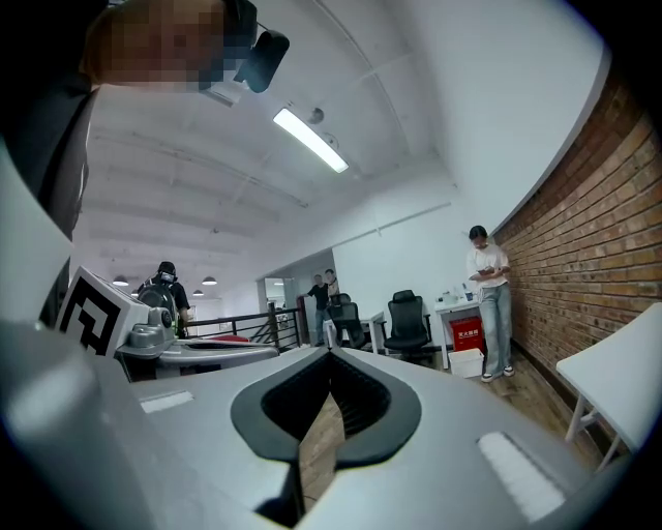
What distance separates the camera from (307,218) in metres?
3.50

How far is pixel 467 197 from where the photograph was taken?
1.61m

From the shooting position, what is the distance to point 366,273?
2621mm

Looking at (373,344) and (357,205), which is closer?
(373,344)

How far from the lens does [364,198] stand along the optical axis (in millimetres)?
2738

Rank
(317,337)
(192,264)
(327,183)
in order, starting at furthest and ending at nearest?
(192,264) → (317,337) → (327,183)

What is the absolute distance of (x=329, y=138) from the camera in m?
1.80

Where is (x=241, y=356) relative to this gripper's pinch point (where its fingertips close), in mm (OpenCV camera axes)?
(-71, 24, 6)

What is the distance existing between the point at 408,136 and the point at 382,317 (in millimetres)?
2791

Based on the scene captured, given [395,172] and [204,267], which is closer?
[395,172]

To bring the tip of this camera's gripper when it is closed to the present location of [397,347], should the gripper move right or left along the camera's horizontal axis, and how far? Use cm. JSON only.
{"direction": "right", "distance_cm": 70.6}

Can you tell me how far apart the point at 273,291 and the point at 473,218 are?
4.75 meters

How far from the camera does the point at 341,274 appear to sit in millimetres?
2926

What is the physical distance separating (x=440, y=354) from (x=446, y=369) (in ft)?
1.22

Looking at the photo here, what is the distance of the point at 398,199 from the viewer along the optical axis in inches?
93.02

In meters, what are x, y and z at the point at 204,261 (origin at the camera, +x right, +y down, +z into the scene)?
(-4.292, -0.198, 4.394)

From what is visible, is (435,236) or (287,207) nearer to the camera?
(435,236)

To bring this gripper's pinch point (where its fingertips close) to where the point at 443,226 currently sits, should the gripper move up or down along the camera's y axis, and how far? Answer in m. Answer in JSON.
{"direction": "up", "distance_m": 0.645}

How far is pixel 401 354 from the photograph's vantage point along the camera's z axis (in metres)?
2.01

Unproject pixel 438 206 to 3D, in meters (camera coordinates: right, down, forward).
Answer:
(1.573, -0.905, 1.990)

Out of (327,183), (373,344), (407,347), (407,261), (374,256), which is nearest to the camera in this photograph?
(407,347)

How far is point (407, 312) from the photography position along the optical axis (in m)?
1.97

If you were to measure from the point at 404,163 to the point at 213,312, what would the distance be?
6.23 metres

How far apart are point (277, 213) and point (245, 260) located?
87.38 inches

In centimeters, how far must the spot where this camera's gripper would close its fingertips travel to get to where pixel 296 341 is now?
367.2

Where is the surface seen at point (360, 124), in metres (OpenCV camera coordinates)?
(0.373, -1.897, 1.642)

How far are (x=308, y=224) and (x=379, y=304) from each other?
7.503 ft
